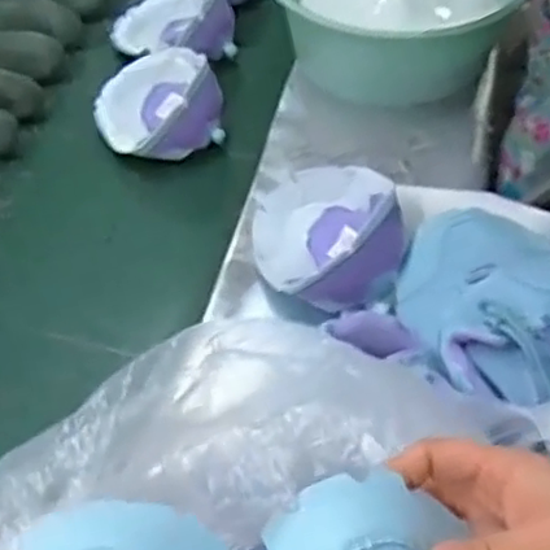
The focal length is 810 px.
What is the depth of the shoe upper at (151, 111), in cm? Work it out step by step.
Edge pixels: (94, 103), (223, 103)
Real size ≈ 15.8 cm
Apparent size = 223 − 94 = 129 px
Distance = focal length × real size ÷ apparent size = 810 × 15.8 ÷ 129 = 99.2 cm
